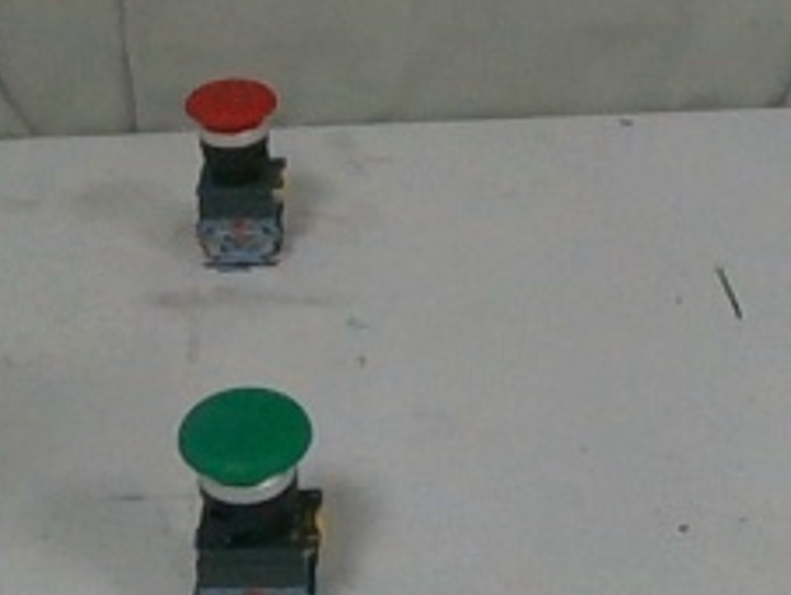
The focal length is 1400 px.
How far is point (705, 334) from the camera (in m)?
0.557
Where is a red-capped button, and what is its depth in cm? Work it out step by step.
Pixel: (225, 106)
Edge pixels: (187, 106), (274, 106)
Apparent size = 274 - 187 = 87 px
Actual size ≈ 3.6 cm
Distance = focal length · actual size / apparent size = 1400 · 3.6 / 87 = 57.9 cm
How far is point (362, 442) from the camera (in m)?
0.505
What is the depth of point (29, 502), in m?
0.482
